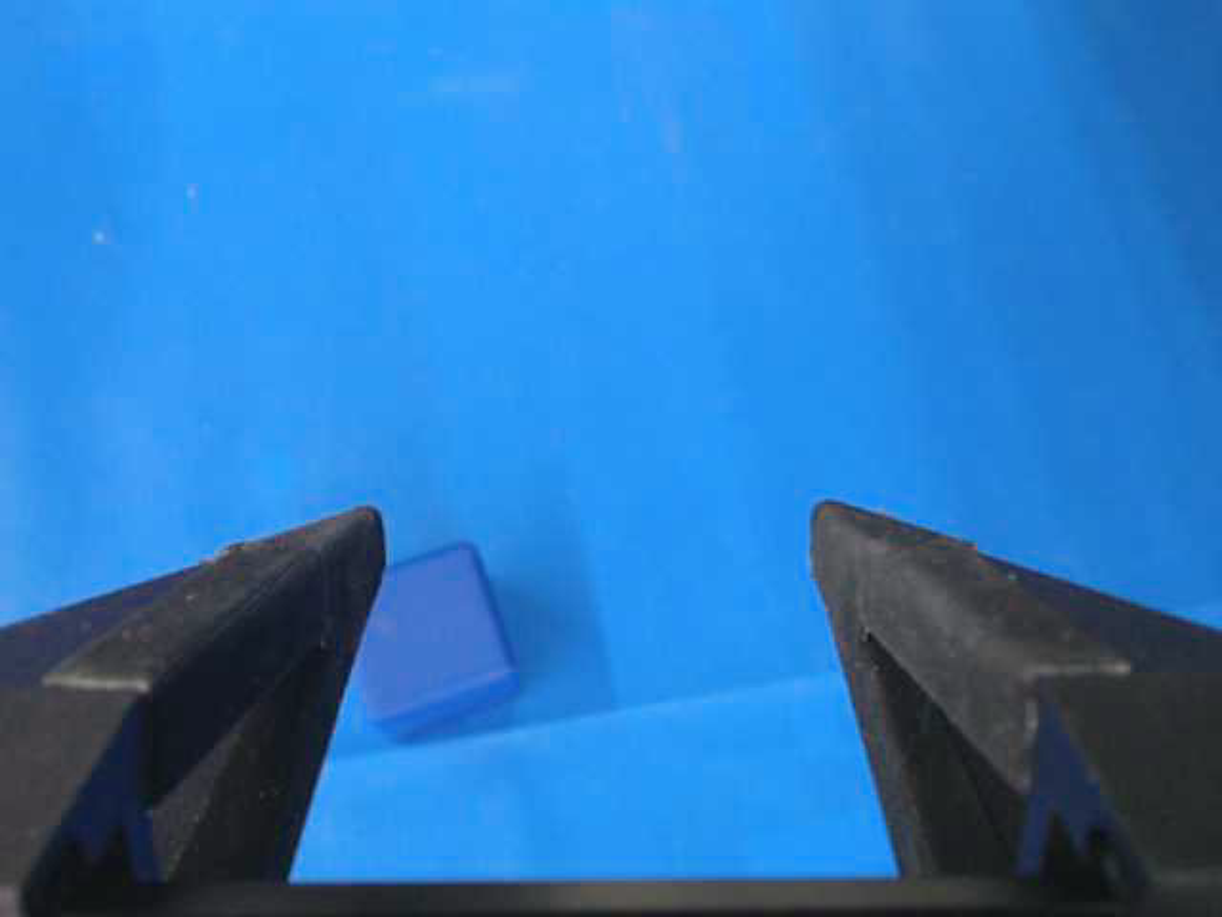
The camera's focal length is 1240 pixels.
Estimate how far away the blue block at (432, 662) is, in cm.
34.9
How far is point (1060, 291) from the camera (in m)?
0.414
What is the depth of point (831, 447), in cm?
39.4
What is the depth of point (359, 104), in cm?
42.2
